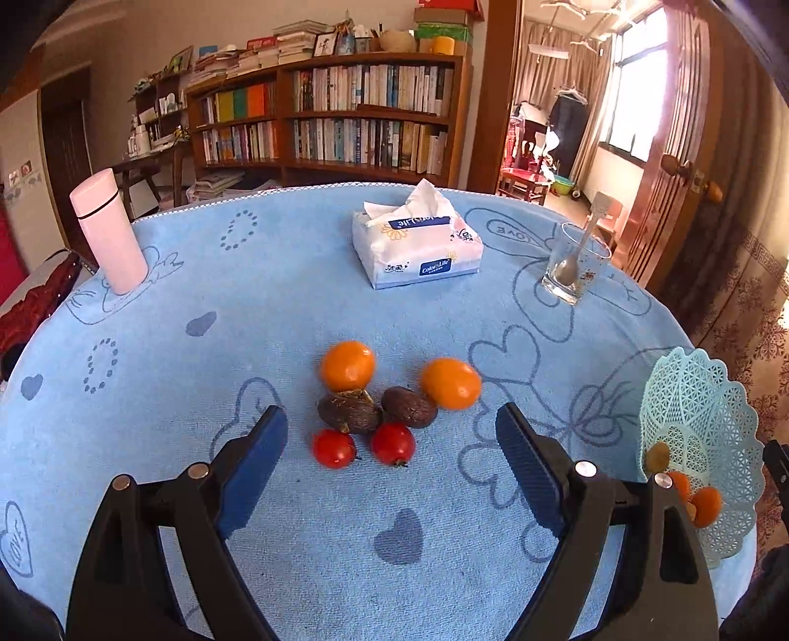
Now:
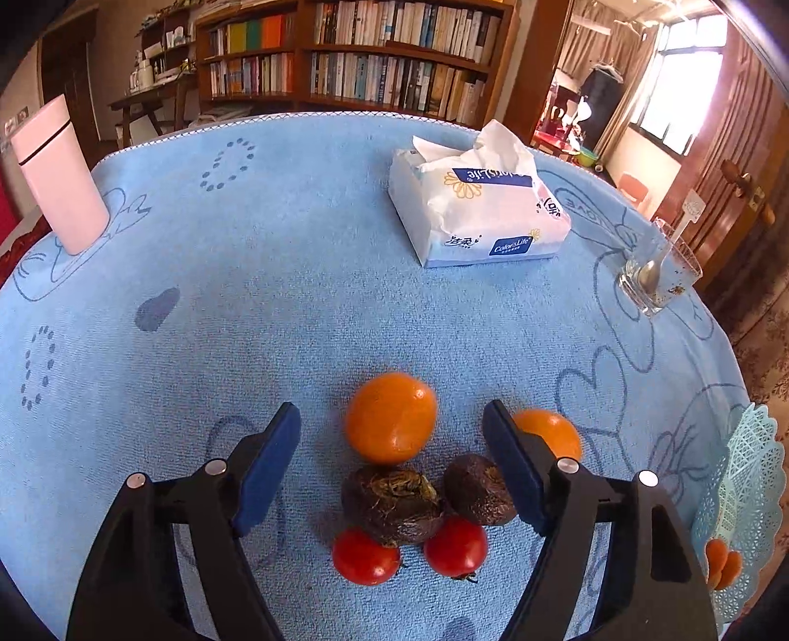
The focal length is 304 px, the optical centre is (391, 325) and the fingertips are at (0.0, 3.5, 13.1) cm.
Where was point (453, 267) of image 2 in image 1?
[396, 287]
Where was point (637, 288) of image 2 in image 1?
[556, 283]
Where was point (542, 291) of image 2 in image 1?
[462, 294]
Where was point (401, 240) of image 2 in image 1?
[360, 273]
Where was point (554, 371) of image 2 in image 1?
[466, 342]
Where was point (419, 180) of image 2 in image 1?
[366, 232]
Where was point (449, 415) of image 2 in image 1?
[389, 370]
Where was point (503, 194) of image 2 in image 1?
[424, 232]
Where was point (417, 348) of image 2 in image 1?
[367, 333]
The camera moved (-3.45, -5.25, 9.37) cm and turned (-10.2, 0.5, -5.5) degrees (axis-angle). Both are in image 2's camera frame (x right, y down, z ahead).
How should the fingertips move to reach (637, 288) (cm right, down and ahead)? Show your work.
Match in image 1: (556, 283)
Lens distortion: too large to triangulate
Depth by eye ≈ 21.6 cm
Right of the camera ≈ 23.3 cm
Down from the camera ≈ -3.5 cm
Offset = (right, down, depth) − fingertips = (23.3, -3.5, 21.6) − (0.0, 3.5, 13.1) = (23.3, -7.0, 8.5) cm
Between the fingers? no
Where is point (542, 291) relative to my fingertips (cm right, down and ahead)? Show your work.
Match in image 1: (462, 294)
Lens distortion: too large to triangulate
Depth by eye ≈ 20.1 cm
Right of the camera ≈ 11.0 cm
Down from the camera ≈ -2.5 cm
Offset = (right, down, depth) − fingertips = (11.0, -2.5, 20.1) − (0.0, 3.5, 13.1) = (11.0, -6.0, 7.0) cm
Between the fingers? no
